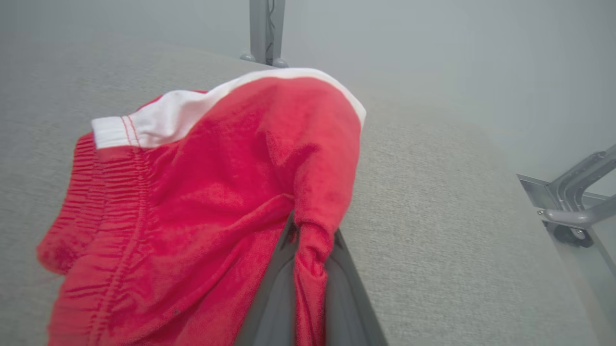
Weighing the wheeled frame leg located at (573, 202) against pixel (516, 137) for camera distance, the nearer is pixel (516, 137).
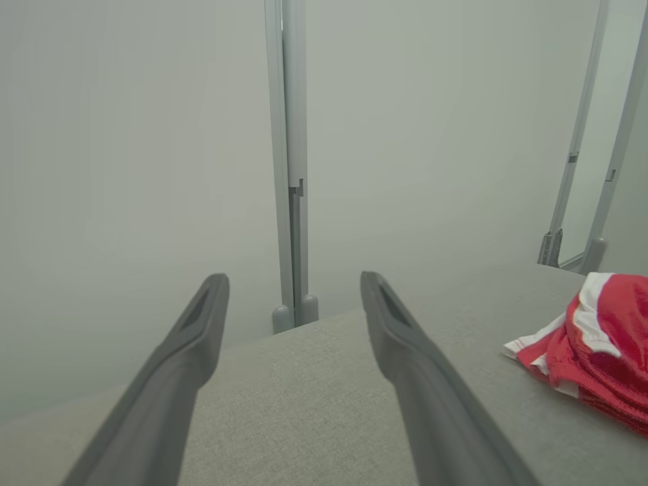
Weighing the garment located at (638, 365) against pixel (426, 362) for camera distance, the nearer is pixel (426, 362).
